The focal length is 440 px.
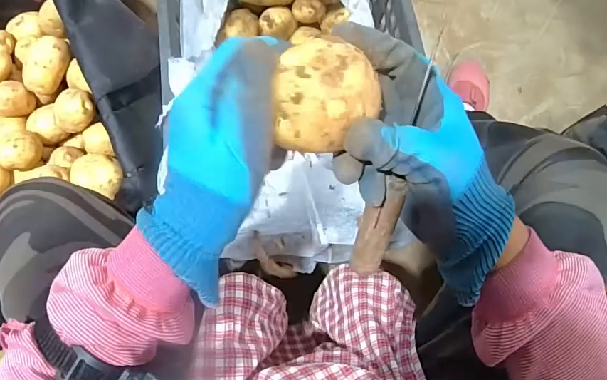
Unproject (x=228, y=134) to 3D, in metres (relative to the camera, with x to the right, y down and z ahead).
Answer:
(-0.040, -0.030, 0.234)

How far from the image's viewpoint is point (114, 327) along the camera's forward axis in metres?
0.25

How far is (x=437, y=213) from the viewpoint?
10.36 inches

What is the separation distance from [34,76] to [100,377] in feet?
1.69

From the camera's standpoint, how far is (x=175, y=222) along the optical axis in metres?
0.25

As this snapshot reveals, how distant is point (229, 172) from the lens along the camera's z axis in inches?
9.50

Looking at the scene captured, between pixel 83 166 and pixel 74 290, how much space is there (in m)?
0.38

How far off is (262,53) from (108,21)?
0.42 meters

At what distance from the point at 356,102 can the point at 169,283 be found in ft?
0.53

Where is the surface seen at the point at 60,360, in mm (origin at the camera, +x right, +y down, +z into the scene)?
(-159, 119, 248)

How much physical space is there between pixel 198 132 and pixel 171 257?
2.98 inches

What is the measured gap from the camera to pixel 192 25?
0.55m

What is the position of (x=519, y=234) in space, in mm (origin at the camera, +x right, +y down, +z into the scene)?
(148, 29, 268)

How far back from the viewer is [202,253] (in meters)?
0.26

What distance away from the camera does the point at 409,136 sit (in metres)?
0.25

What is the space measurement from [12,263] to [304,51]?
0.28 m

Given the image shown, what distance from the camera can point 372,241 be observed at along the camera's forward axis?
12.57 inches

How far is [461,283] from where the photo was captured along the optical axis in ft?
0.93
